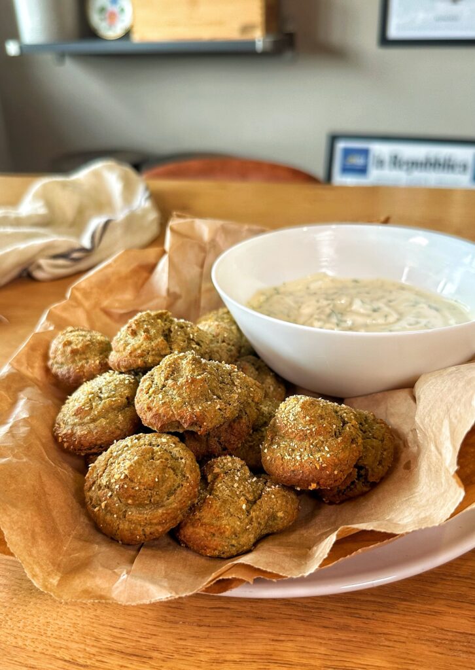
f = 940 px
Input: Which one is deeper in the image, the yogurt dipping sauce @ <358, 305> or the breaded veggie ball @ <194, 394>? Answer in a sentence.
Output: Between the breaded veggie ball @ <194, 394> and the yogurt dipping sauce @ <358, 305>, the one lying at greater depth is the yogurt dipping sauce.
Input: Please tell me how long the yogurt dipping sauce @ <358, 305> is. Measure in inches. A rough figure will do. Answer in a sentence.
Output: In real life, the yogurt dipping sauce @ <358, 305> is about 4in long.
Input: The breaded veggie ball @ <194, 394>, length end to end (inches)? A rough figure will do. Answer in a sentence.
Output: The estimate for the length of the breaded veggie ball @ <194, 394> is 2in.
